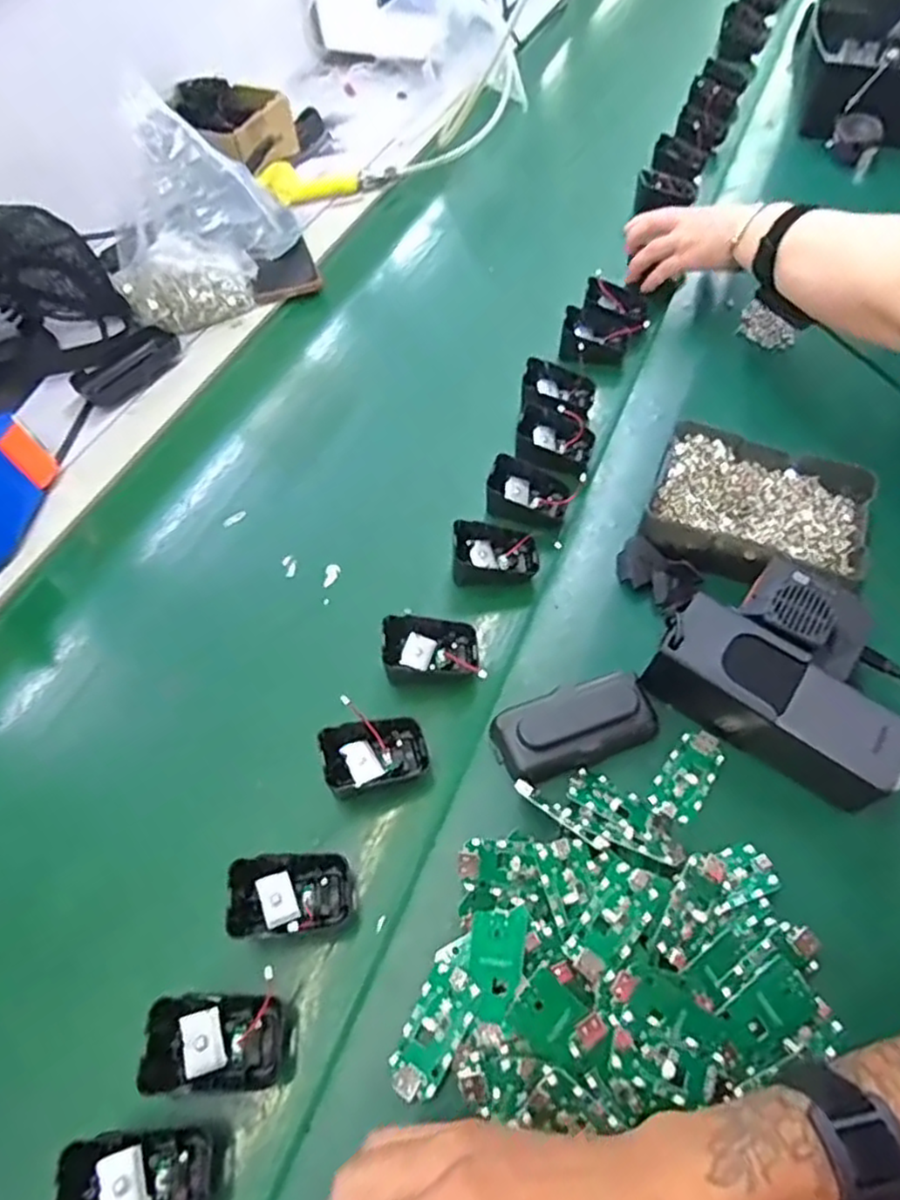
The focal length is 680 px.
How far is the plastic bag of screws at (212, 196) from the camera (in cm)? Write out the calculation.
Endpoints: (143, 84), (143, 327)
Real size ≈ 24.5 cm
Size in the image = 327 - 84 = 243 px
Depth = focal length · real size / size in the image = 680 · 24.5 / 243 = 68.6 cm
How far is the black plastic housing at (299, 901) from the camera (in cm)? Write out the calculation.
Endpoints: (229, 898), (355, 890)
Real size ≈ 7.5 cm
Size in the image = √((355 - 229)² + (898 - 890)²) = 126 px
Depth = focal length · real size / size in the image = 680 · 7.5 / 126 = 40.5 cm
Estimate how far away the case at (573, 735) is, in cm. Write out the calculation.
Endpoints: (499, 757), (647, 698)
Real size ≈ 10.6 cm
Size in the image = √((647 - 499)² + (757 - 698)²) = 159 px
Depth = focal length · real size / size in the image = 680 · 10.6 / 159 = 45.3 cm
